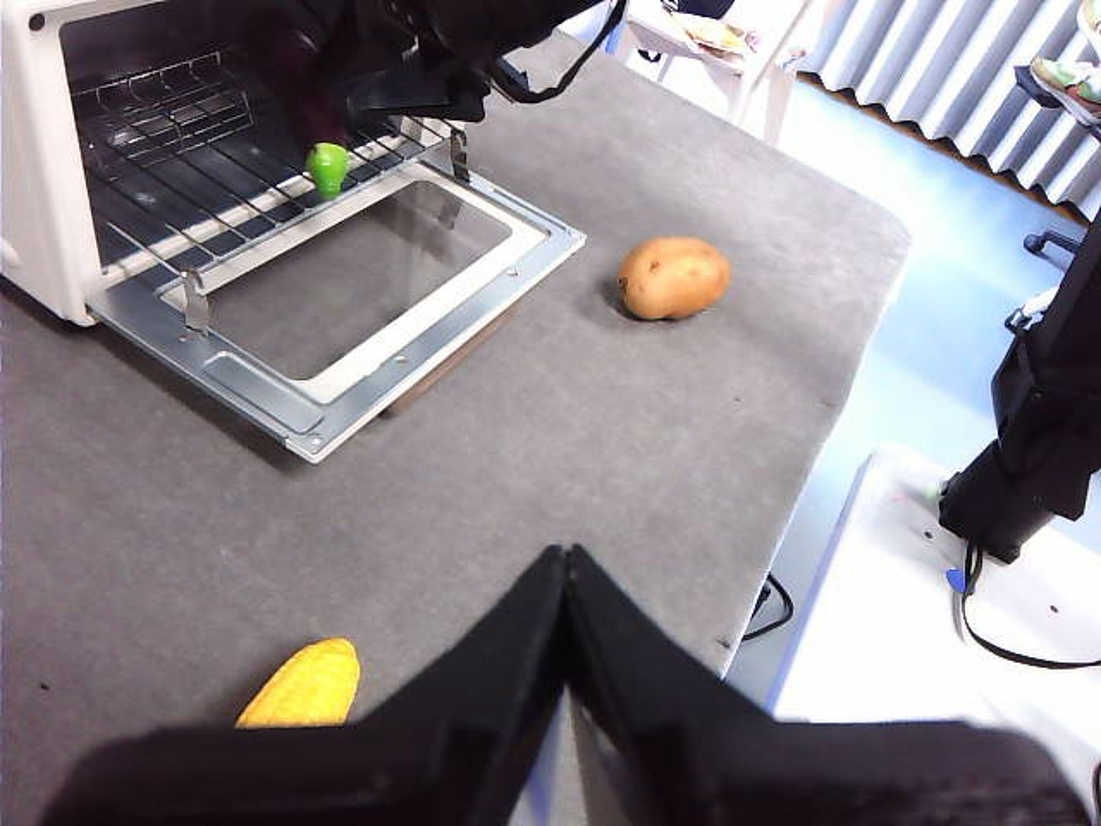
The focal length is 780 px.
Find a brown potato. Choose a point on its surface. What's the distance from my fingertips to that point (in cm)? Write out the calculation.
Where the fingertips would meet: pixel (569, 601), depth ≈ 12.3 cm
Brown potato: pixel (676, 276), depth ≈ 58.3 cm
Forward = object depth − fingertip depth = 58.3 − 12.3 = 46.0 cm
Right of the fingertips ≈ 8.4 cm
Down from the fingertips ≈ -13.2 cm
Total distance = √(forward² + right² + down²) = √(46.0² + 8.4² + (-13.2)²) = 48.6 cm
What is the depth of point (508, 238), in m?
0.564
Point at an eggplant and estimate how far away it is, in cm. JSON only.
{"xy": [329, 167], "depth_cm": 51.1}
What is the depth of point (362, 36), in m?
0.482
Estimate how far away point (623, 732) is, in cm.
7.6
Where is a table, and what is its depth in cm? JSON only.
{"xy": [654, 467], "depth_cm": 51.5}
